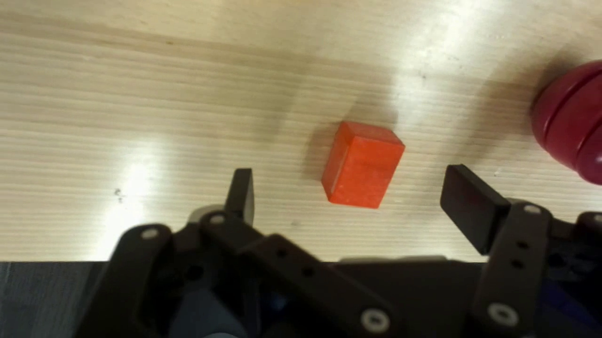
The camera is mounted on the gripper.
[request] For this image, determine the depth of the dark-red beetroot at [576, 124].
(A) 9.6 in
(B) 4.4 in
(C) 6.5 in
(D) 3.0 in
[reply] (C)
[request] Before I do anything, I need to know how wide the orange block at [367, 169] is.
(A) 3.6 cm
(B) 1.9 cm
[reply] (A)
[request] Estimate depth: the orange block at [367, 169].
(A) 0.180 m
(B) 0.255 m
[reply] (A)
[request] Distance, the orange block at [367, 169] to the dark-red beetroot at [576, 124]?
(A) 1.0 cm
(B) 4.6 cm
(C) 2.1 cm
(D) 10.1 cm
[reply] (D)
